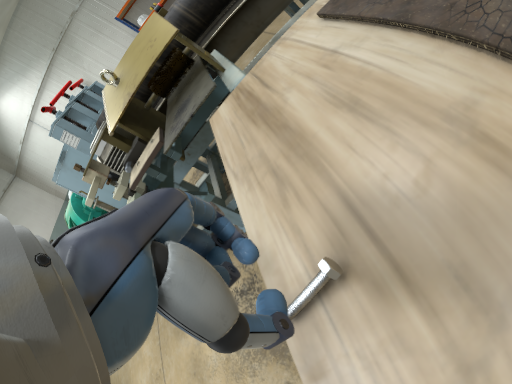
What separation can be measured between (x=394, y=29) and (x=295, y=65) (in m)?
0.155

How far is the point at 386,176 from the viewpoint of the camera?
0.173 meters

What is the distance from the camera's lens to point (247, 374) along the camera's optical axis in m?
1.057

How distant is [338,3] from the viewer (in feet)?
0.997

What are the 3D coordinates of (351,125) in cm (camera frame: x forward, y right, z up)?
(21.8, 8.7, 6.1)

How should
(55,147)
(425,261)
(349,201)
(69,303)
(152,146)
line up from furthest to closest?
(55,147), (152,146), (349,201), (425,261), (69,303)

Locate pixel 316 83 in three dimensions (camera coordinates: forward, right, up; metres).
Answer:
(0.283, 0.073, 0.130)

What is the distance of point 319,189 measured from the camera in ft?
0.714

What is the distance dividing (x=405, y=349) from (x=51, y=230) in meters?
5.664

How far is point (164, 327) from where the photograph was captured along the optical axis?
1783 millimetres

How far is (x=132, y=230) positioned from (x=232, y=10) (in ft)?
3.469

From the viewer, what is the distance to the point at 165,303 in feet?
0.234

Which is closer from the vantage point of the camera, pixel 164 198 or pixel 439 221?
pixel 164 198

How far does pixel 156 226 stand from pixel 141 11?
4.506 meters

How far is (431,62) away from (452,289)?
0.615ft

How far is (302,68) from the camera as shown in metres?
0.320

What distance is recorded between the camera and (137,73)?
0.598 metres

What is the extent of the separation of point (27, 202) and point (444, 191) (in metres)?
6.056

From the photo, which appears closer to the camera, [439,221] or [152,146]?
[439,221]

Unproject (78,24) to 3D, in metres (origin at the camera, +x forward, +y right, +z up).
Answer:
(2.807, -2.867, 2.706)

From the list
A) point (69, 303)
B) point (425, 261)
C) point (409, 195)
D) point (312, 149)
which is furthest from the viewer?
point (312, 149)

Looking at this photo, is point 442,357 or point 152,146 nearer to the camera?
point 442,357

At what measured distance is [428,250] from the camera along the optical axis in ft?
0.427
